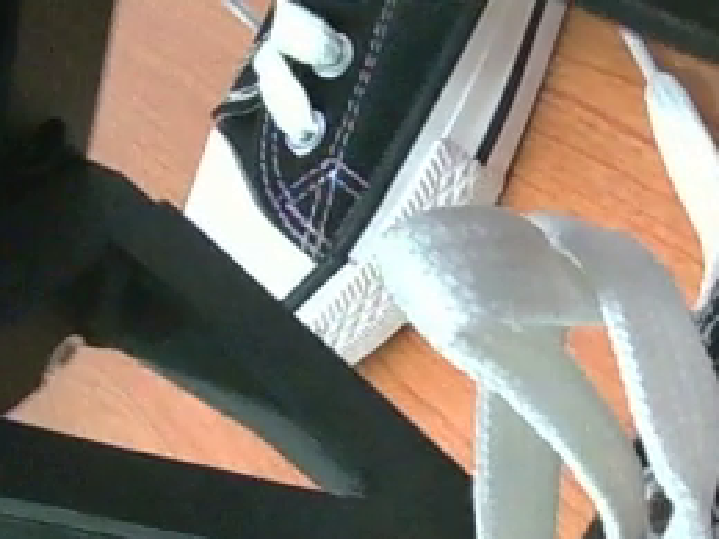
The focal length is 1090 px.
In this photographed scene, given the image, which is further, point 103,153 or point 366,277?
point 103,153

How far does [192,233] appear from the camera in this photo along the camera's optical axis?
0.148 meters

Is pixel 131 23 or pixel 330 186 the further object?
pixel 131 23

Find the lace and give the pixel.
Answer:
(529,286)

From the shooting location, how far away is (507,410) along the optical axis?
101 mm

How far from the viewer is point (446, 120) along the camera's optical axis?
22.2cm

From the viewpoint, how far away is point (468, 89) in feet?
0.724

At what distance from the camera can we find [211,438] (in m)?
0.318

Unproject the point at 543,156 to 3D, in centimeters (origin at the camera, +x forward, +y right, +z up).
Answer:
(22.8, 3.9, 2.4)

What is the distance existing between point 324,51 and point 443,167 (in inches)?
1.36

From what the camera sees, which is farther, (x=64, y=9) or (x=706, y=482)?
(x=64, y=9)

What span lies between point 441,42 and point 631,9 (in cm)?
15.0

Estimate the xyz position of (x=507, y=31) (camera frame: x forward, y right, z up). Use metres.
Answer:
(0.220, 0.030, 0.048)

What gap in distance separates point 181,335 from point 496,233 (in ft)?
0.194

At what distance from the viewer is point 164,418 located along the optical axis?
1.133 ft

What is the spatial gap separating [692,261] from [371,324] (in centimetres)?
7.9

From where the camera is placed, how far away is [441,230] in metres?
0.090

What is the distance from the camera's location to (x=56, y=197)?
0.479 ft
